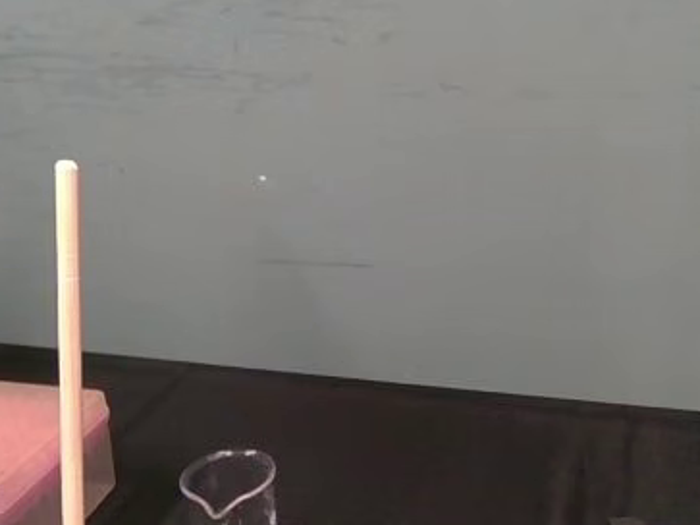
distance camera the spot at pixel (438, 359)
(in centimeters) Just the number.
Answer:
78.7
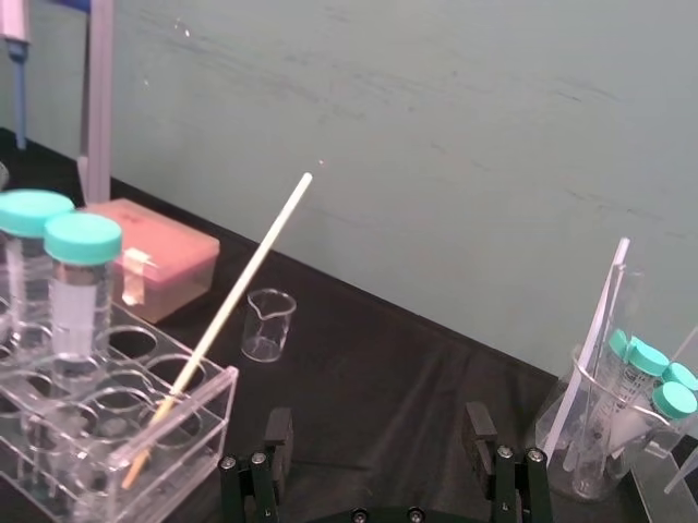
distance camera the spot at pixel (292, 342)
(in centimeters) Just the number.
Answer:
39.5
